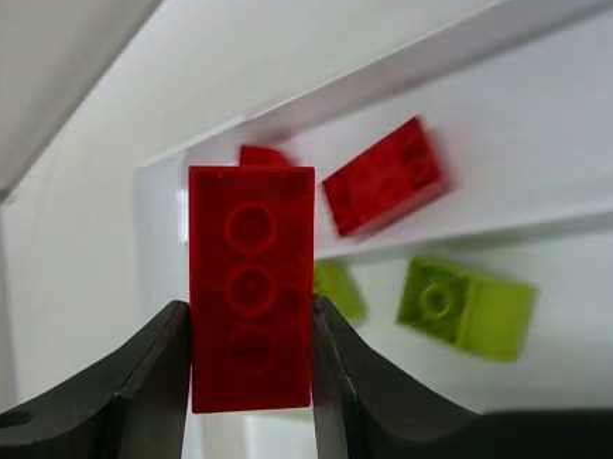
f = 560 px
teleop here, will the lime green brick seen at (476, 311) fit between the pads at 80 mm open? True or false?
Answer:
true
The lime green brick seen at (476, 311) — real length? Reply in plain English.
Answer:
The overall length of the lime green brick seen at (476, 311) works out to 49 mm.
